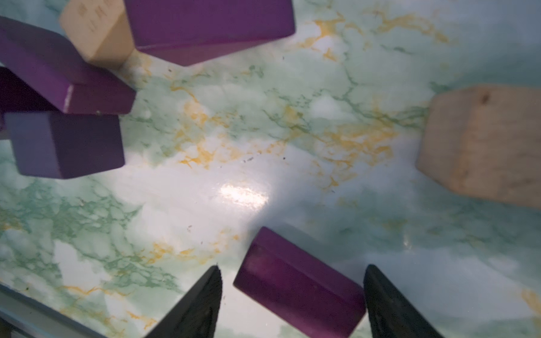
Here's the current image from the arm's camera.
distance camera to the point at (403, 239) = 9.3 centimeters
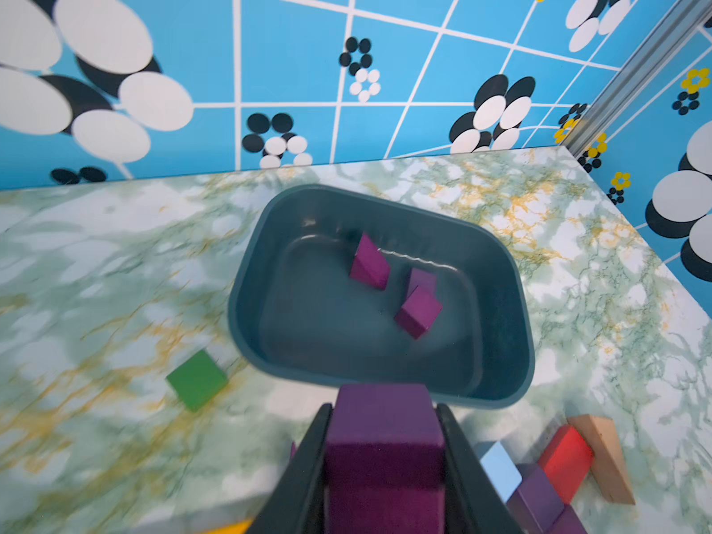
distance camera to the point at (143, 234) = 29.8 centimeters
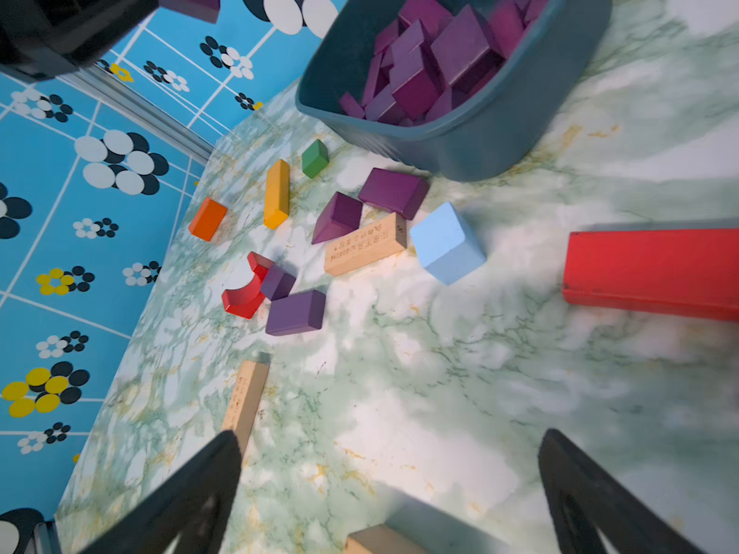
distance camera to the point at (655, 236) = 12.3 centimeters
